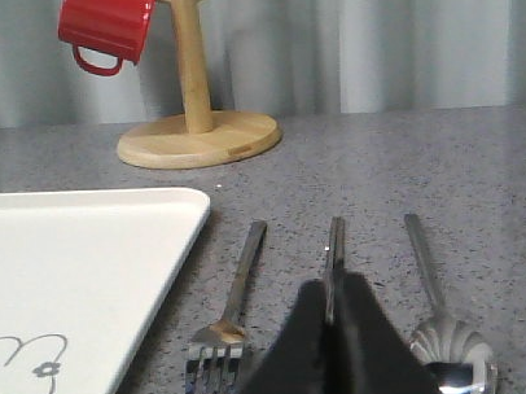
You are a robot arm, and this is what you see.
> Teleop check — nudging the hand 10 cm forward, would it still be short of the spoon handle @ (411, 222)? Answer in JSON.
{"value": true}
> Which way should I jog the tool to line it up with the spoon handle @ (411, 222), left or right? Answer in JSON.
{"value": "right"}
